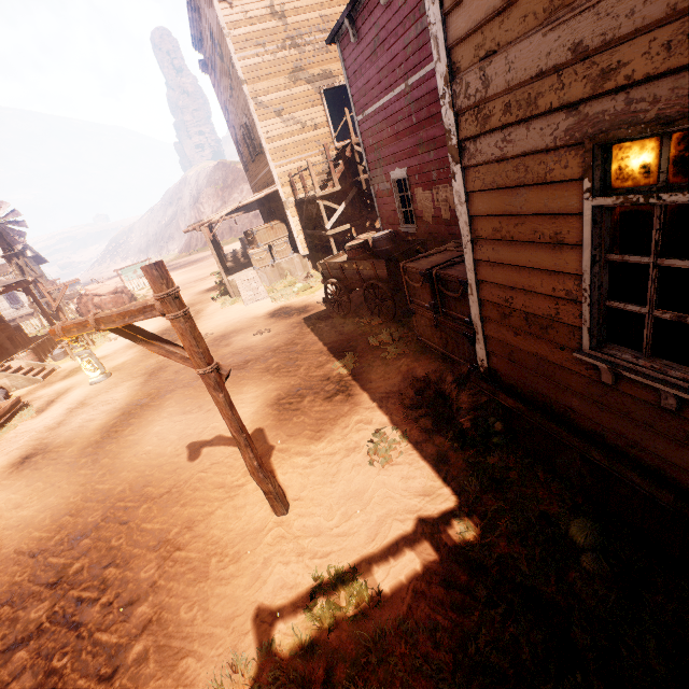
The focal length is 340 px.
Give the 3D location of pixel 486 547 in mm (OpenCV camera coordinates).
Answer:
(1370, 1964, 3334)

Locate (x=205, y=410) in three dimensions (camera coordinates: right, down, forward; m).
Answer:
(-3.10, 1.47, 7.65)

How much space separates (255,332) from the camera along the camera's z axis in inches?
452

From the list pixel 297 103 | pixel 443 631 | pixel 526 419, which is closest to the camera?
pixel 443 631

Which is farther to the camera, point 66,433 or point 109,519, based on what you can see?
point 66,433

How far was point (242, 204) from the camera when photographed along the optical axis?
15.5m

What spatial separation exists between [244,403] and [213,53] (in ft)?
62.3

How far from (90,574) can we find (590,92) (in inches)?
277

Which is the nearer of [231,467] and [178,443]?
[231,467]

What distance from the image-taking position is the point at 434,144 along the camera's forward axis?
7.78 metres

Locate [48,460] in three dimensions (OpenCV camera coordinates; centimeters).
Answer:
(-662, 259, 772)

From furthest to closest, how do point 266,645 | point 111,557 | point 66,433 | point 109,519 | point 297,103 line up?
point 297,103
point 66,433
point 109,519
point 111,557
point 266,645

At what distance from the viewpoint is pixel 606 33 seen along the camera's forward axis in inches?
69.7

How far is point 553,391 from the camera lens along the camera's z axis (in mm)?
3178

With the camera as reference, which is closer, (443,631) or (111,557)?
(443,631)

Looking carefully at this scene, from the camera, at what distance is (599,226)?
2.21m

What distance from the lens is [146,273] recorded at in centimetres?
312

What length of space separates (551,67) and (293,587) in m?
4.85

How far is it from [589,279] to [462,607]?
2.92 metres

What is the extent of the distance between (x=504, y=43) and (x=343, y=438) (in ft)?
15.8

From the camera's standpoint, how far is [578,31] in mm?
1878

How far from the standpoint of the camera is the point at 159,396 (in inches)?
356

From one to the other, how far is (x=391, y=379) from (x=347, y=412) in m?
1.14
